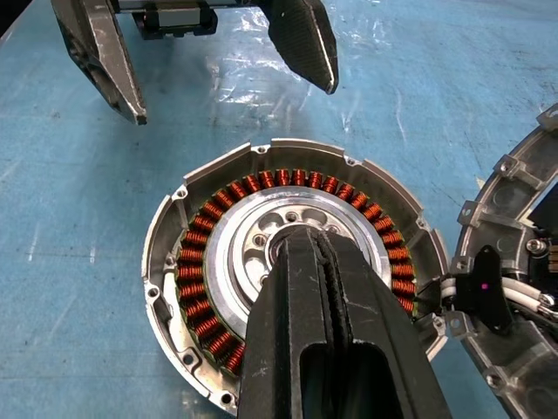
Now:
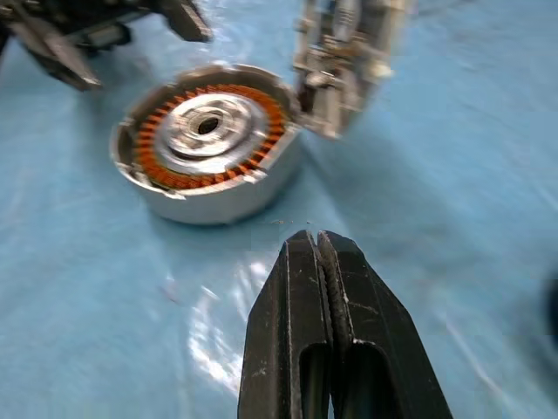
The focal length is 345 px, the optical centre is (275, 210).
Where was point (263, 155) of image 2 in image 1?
hidden
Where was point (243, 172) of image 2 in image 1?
hidden
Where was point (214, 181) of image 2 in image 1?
hidden
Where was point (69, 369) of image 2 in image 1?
out of view
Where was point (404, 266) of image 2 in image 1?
out of view
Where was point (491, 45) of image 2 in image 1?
out of view
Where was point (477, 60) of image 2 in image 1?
out of view
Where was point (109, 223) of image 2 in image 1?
[97, 328]
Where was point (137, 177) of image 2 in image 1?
[166, 310]
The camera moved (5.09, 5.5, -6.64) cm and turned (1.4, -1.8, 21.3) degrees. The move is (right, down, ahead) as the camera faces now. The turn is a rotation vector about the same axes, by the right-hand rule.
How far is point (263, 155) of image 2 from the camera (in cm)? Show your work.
Match in image 1: hidden, so can't triangulate
Depth ≈ 15.8 cm
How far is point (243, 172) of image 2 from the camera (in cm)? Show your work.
Match in image 1: hidden, so can't triangulate
Depth ≈ 15.4 cm
